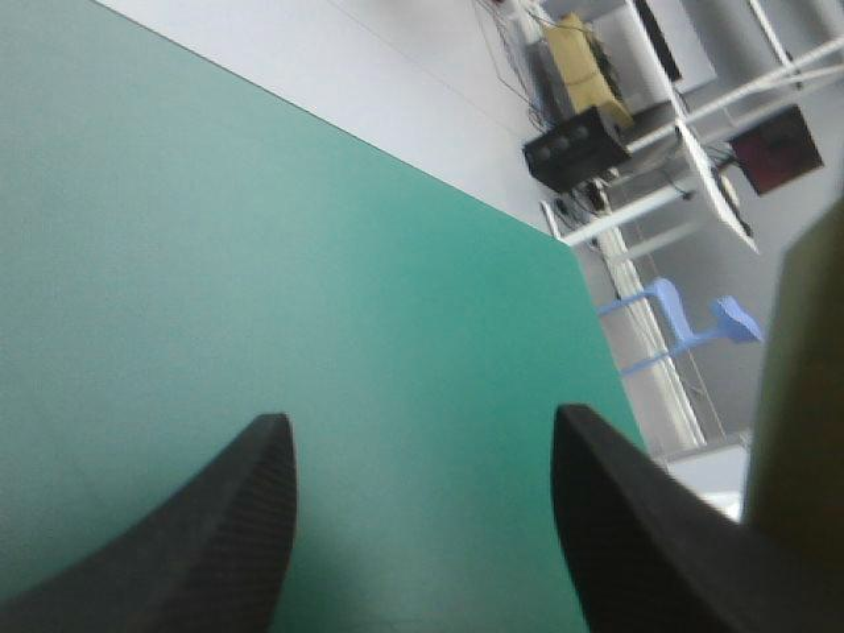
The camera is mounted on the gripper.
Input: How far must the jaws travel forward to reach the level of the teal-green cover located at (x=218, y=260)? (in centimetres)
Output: ~27.4 cm
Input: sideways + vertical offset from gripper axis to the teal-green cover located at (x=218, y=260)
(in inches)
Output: left: 4.7 in / down: 2.1 in
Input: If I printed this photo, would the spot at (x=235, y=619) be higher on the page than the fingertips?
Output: no
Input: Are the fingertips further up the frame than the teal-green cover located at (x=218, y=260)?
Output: no
